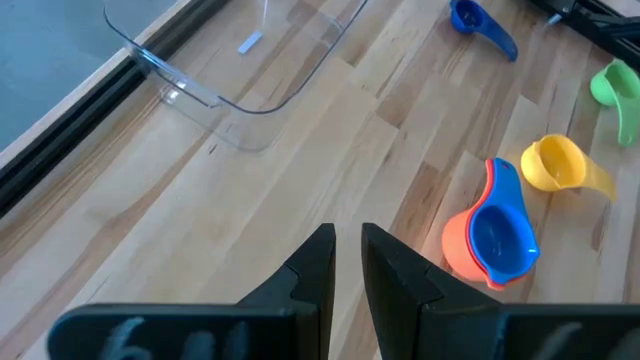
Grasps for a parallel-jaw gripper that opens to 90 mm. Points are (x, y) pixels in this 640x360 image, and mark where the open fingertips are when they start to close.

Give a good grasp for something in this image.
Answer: [[534, 140], [543, 200]]

